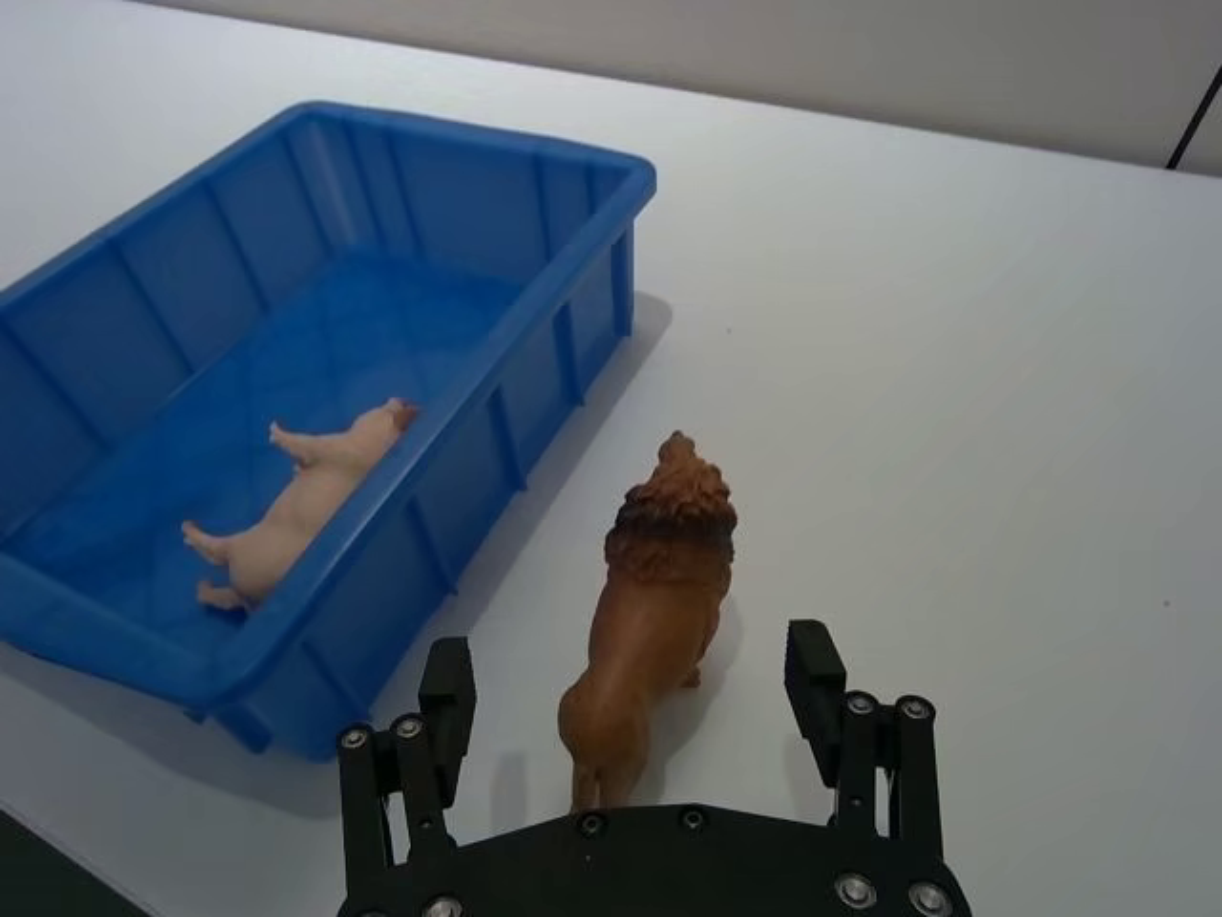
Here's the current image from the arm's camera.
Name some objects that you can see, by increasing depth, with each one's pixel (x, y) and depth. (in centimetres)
brown lion figurine: [669, 553]; 18.6 cm
pink pig figurine: [329, 469]; 24.1 cm
blue plastic bin: [331, 262]; 36.8 cm

